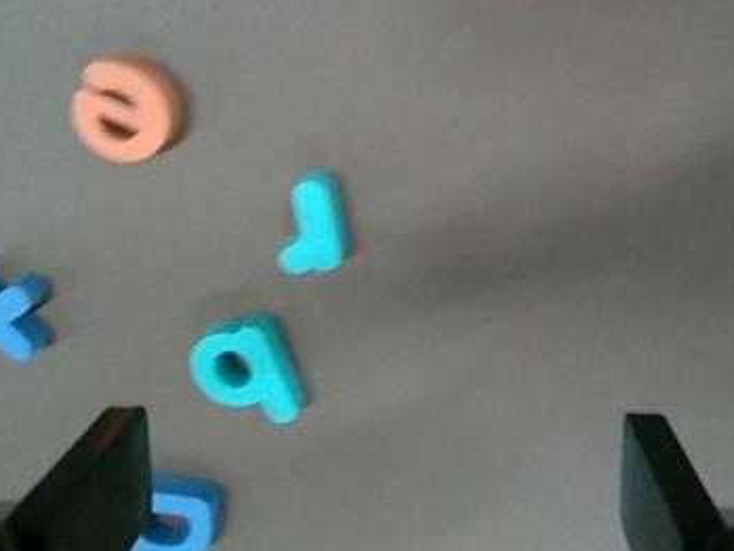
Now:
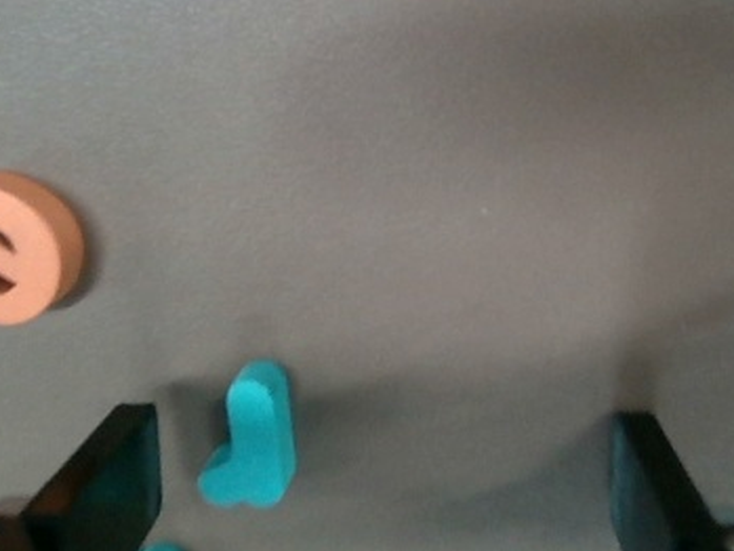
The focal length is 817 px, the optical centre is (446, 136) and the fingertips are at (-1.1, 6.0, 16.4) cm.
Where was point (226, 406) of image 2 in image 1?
[292, 203]
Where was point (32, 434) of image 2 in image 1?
[156, 244]
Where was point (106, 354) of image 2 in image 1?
[204, 179]
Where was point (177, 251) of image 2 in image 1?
[251, 101]
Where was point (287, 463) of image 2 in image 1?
[342, 239]
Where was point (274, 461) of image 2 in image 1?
[332, 239]
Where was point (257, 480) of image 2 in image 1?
[321, 253]
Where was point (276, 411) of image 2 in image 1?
[331, 203]
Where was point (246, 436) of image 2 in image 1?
[309, 223]
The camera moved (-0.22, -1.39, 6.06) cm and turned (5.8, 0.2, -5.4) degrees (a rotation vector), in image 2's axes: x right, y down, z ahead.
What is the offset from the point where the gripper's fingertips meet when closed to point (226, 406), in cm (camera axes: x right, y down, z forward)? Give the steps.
Same point in image 1: (292, 203)
Lens distortion: small
Without the rotation = (292, 203) rotated by (-5.8, -0.2, 5.4) degrees = (277, 272)
Shift in y = 272 - 406 = -134 px
Pixels from centre = 272 - 136 = 136 px
Depth = (focal length · move down - pixels from centre · move ahead) / shift = (817 · (-1.39) - 136 · 6.06) / (-134) = (-1135.63 - 824.16) / (-134) = -1959.79 / (-134) = 14.6 cm
Right of the camera = (x - centre x) · depth / focal length = (226 - 446) · 14.6 / 817 = -3.9 cm
Down from the camera = (y - centre y) · depth / focal length = (406 - 136) · 14.6 / 817 = 4.8 cm
From the fingertips = (right, down, depth) - fingertips = (-3.9, 4.8, 14.6) - (-1.1, 6.0, 16.4) = (-2.8, -1.2, -1.8) cm
Would closing now pinch that exact spot? maybe
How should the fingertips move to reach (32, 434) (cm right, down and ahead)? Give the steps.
Same point in image 1: (156, 244)
Lens distortion: small
Without the rotation = (156, 244) rotated by (-5.8, -0.2, 5.4) degrees = (135, 301)
Shift in y = 301 - 434 = -133 px
Pixels from centre = 301 - 136 = 165 px
Depth = (focal length · move down - pixels from centre · move ahead) / shift = (817 · (-1.39) - 165 · 6.06) / (-133) = (-1135.63 - 999.9) / (-133) = -2135.53 / (-133) = 16.1 cm
Right of the camera ≈ -8.3 cm
Down from the camera ≈ 6.0 cm
From the fingertips = (right, down, depth) - fingertips = (-8.3, 6.0, 16.1) - (-1.1, 6.0, 16.4) = (-7.2, 0.0, -0.3) cm
Would closing now pinch that exact spot? no
